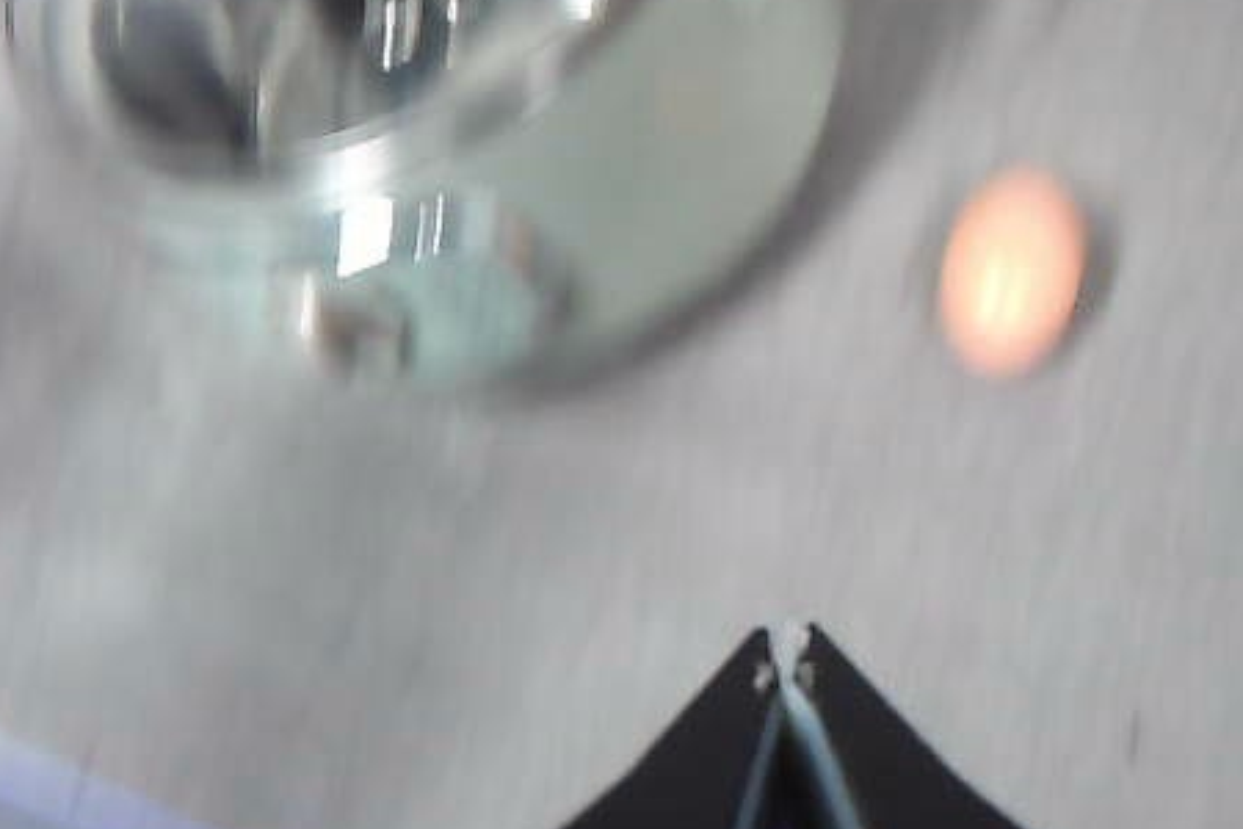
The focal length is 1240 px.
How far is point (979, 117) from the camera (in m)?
0.440
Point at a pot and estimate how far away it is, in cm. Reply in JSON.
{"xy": [625, 117], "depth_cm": 33.4}
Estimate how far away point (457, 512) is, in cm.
43.2
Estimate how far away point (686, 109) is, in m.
0.347
